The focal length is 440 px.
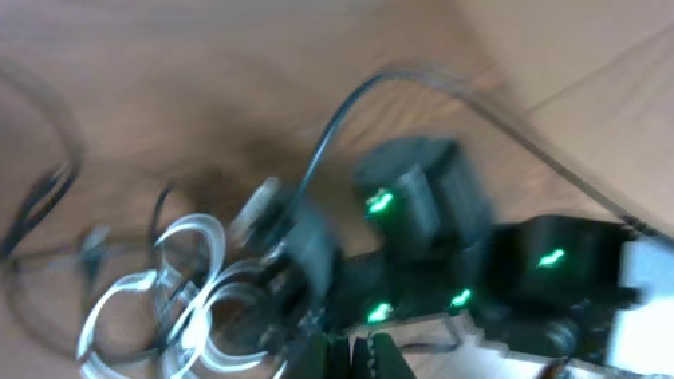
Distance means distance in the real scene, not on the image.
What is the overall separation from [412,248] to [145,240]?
0.24 m

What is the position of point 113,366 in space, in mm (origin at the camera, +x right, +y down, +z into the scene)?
(-166, 131, 322)

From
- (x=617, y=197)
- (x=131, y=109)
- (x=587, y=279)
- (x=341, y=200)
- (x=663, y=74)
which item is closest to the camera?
(x=587, y=279)

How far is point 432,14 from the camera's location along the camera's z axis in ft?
2.66

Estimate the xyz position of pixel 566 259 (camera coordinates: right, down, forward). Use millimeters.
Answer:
(128, 39, 236)

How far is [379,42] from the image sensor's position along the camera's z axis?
0.68 meters

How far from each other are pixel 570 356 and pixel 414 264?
3.94 inches

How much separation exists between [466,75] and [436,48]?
3.03 inches

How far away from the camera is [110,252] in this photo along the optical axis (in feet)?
1.16

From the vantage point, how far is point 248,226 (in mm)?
294

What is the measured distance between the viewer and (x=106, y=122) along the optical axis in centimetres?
39.4

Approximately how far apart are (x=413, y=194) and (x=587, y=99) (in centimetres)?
70.3

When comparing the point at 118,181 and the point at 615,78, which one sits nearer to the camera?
the point at 118,181

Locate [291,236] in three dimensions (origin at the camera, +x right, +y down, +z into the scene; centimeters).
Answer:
(-3.1, 3.2, 29.9)

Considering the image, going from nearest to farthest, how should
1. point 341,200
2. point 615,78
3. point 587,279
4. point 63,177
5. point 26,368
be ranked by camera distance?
point 587,279 → point 26,368 → point 63,177 → point 341,200 → point 615,78

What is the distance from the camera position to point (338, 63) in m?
0.60

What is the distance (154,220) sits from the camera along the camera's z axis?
1.257 feet

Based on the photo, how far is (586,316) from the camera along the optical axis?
22.0 centimetres

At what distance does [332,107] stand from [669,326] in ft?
1.42

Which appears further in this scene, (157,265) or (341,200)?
(341,200)

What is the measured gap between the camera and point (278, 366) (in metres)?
0.39

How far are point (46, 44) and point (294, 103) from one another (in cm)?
24.7

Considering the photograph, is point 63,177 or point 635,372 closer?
point 635,372
